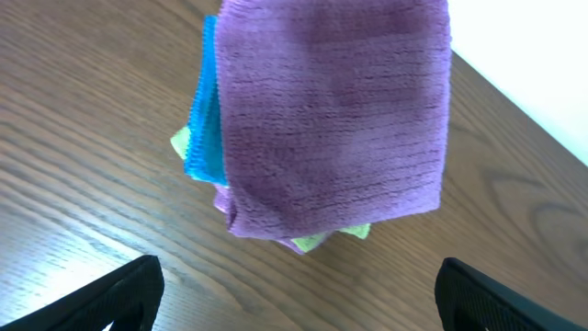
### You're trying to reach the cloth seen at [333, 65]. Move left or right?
right

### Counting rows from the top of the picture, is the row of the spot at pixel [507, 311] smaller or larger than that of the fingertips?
larger

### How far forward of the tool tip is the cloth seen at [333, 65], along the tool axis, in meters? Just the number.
0.114

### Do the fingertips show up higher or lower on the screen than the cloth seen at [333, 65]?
lower

